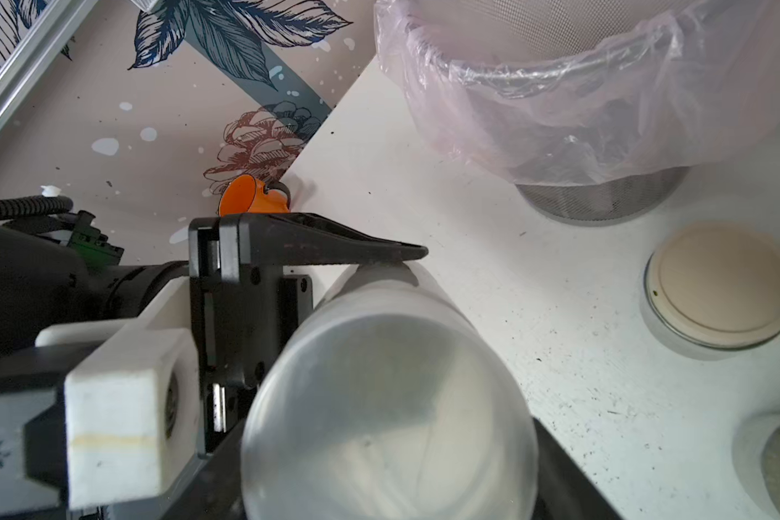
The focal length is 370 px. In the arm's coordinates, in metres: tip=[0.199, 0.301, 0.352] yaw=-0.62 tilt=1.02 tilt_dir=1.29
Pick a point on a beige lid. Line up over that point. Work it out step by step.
Beige lid: at (725, 287)
Spot straight below the gripper: (554, 430)
Gap right in the picture: about 0.136 m
Gap up in the picture: about 0.081 m
Picture right, in the arm's axes = (cos(yaw), sin(yaw)) = (cos(-0.62), sin(-0.62)) = (0.814, -0.581)
Picture up, in the arm's axes = (-sin(yaw), cos(yaw)) = (0.581, 0.814)
Move = gap right * picture right + gap up * picture up = 0.136 * (0.814, -0.581) + 0.081 * (0.581, 0.814) = (0.158, -0.013) m
New position = tip + move = (0.199, 0.301) + (0.158, -0.013) = (0.357, 0.288) m
Distance to move = sqrt(0.158^2 + (-0.013)^2) = 0.159 m
Lined up before moving (within 0.02 m)? 0.159 >= 0.02, so no
